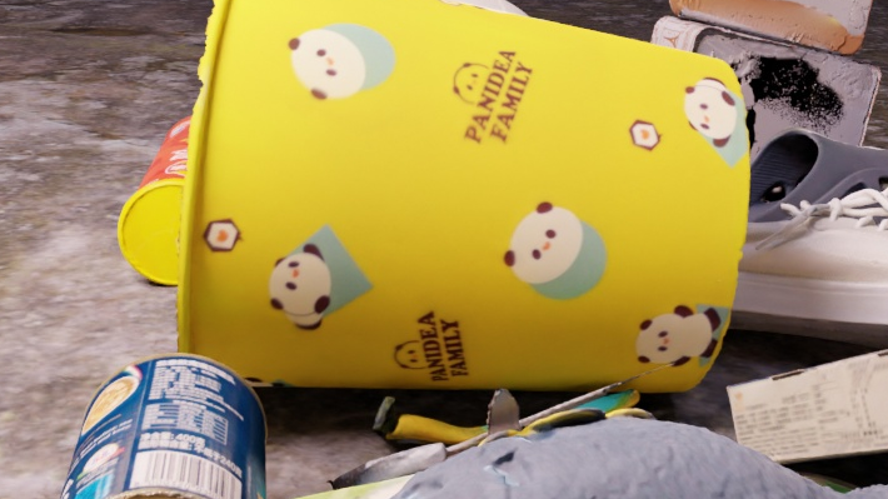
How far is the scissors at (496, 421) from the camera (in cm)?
46.8
